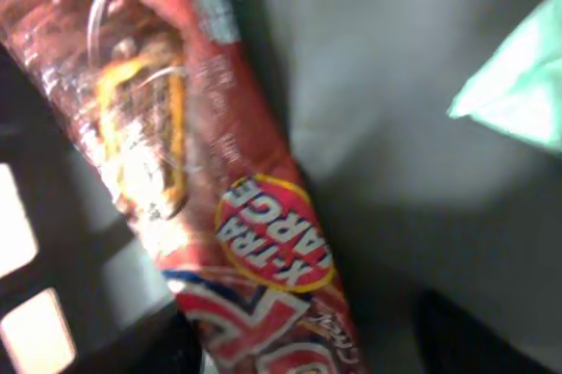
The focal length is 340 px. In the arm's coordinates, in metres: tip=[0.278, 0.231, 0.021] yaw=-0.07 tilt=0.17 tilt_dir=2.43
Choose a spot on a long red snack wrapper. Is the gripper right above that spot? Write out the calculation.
Long red snack wrapper: at (133, 62)
Where the gripper would land: (308, 306)
Error right in the picture ≈ -0.031 m
Error up in the picture ≈ 0.065 m
Picture right, in the arm's axes = (cos(yaw), sin(yaw)) = (cos(-0.07), sin(-0.07)) = (0.998, -0.070)
Picture up, in the arm's axes = (-sin(yaw), cos(yaw)) = (0.070, 0.998)
Move = error right × picture right + error up × picture up = -0.031 × (0.998, -0.070) + 0.065 × (0.070, 0.998) = (-0.026, 0.067) m
Target = tip + move = (0.278, 0.231) + (-0.026, 0.067) = (0.252, 0.298) m
Length of the move = √((-0.026)² + 0.067²) = 0.072 m
Lined up (within 0.02 m)? 0.072 ≥ 0.02, so no
